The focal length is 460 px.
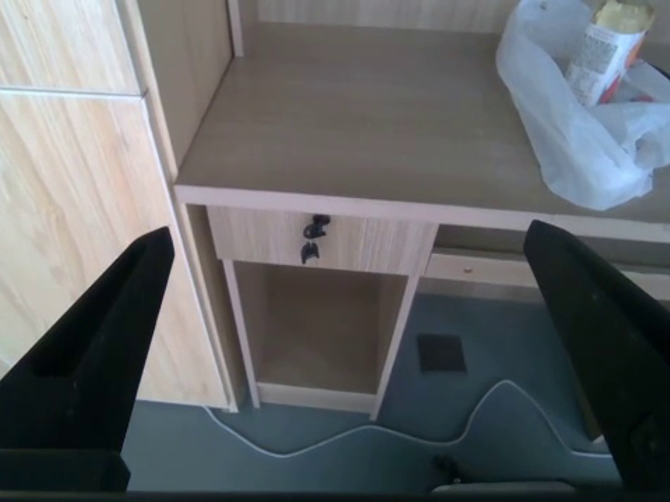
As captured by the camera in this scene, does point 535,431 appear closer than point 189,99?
No

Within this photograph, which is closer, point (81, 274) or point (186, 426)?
point (81, 274)

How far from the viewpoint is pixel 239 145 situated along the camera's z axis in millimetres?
589

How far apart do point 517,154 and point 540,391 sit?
0.748m

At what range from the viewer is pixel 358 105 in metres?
0.665

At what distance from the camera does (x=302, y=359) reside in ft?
3.389

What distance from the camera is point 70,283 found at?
675mm

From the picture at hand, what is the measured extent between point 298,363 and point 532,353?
60.9 cm

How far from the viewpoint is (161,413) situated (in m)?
1.033

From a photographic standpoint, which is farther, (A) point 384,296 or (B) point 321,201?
(A) point 384,296

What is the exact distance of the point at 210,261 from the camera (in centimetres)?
67.8

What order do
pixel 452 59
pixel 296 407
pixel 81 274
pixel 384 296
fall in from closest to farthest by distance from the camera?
pixel 81 274
pixel 452 59
pixel 384 296
pixel 296 407

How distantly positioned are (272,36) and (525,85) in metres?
0.426

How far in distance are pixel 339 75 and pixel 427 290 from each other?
72.8 cm

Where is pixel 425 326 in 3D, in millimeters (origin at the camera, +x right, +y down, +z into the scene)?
(235, 203, 1219)

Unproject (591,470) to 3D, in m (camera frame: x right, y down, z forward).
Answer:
(0.560, 0.484, 1.031)

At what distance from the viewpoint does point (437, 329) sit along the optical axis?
1.216 metres

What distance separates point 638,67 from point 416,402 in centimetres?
78.6

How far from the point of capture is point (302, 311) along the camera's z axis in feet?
3.635

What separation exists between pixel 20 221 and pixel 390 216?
0.481 meters

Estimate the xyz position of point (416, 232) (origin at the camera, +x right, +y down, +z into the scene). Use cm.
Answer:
(10.2, -2.2, 58.6)

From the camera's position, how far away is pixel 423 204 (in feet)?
1.759

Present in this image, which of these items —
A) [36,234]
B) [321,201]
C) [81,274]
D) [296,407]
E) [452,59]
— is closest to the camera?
[321,201]
